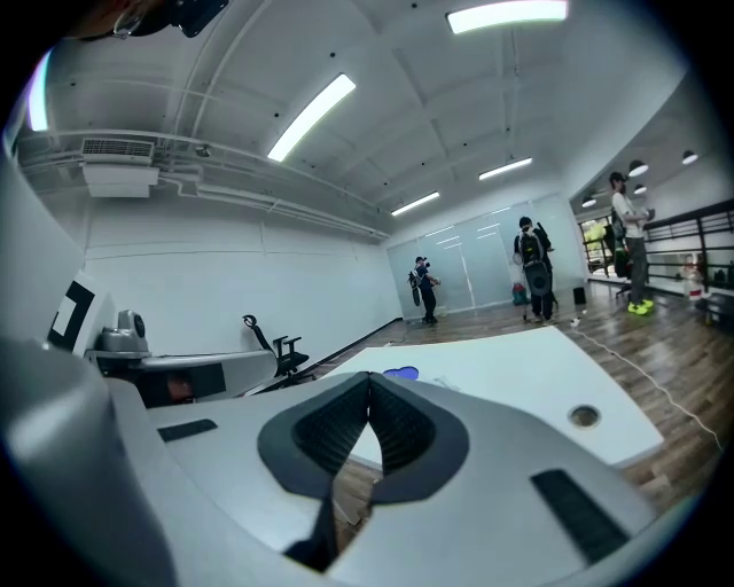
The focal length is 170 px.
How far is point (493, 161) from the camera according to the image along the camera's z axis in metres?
3.141

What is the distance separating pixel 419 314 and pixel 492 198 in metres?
3.673

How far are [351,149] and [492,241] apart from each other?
3734mm

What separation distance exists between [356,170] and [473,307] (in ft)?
13.938

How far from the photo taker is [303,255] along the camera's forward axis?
3069 millimetres

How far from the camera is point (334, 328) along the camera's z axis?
3.230 meters

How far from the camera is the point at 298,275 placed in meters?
2.899

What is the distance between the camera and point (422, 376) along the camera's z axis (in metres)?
0.492

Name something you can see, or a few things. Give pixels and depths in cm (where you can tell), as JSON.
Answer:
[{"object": "blue lid", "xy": [400, 373]}, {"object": "tabletop", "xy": [516, 373], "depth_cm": 33.7}]

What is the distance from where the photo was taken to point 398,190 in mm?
3849

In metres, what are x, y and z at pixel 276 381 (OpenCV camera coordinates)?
(-1.292, 1.265, 2.083)

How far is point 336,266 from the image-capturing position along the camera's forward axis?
12.124 feet

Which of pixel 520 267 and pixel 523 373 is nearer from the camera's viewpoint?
pixel 523 373

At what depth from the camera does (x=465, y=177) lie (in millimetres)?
3785

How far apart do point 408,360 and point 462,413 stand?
622 millimetres

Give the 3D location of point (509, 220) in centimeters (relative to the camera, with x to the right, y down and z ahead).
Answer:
(337.9, -169.0, 334.0)

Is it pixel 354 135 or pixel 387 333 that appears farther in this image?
pixel 387 333

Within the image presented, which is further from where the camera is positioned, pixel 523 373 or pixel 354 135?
pixel 354 135
